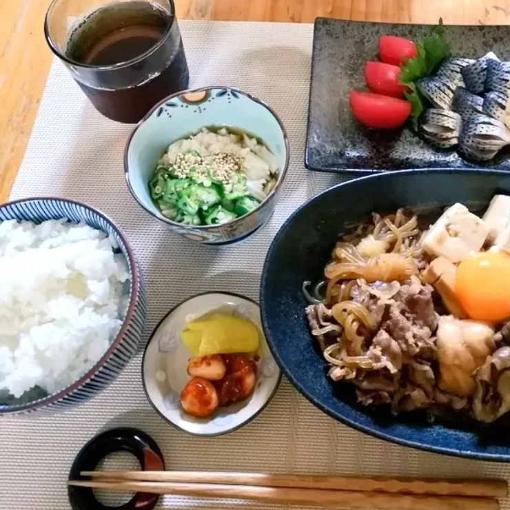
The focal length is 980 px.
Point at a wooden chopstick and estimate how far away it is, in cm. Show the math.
Position in the image: (315, 481)
Endpoints: (80, 474), (504, 488)
Apparent span = sqrt((504 - 80)^2 + (488 - 474)^2) = 424 px
Physical span: about 22.6 cm
Distance from the camera = focal length * physical span / apparent span = 980 * 22.6 / 424 = 52.2 cm
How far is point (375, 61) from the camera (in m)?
0.662
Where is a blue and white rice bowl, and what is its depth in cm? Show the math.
Position in the image: (189, 123)
Endpoints: (124, 160), (288, 144)
Apparent span = sqrt((288 - 124)^2 + (160 - 144)^2) = 165 px
Physical span: about 10.0 cm
Distance from the camera = focal length * physical span / apparent span = 980 * 10.0 / 165 = 59.4 cm
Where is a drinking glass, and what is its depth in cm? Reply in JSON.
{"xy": [118, 41], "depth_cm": 62.2}
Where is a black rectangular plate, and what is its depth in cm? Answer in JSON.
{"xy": [468, 41], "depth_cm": 66.7}
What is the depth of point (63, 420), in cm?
55.2
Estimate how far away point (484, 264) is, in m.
0.555
